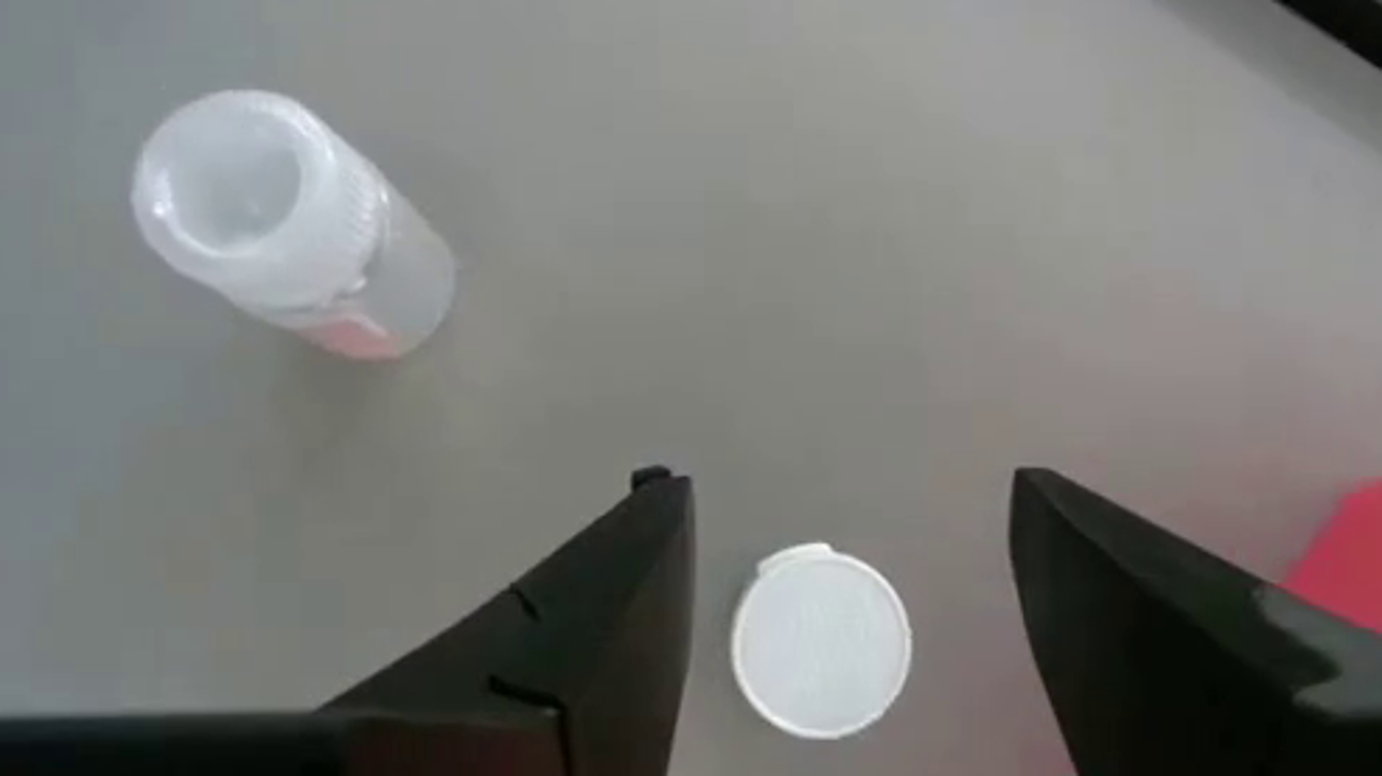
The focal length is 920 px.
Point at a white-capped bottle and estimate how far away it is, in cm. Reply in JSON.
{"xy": [273, 214], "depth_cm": 14.1}
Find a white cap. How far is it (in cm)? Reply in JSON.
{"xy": [822, 631], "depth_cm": 18.2}
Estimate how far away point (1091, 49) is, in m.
0.228
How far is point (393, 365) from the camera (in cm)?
20.1
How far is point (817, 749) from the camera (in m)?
0.192
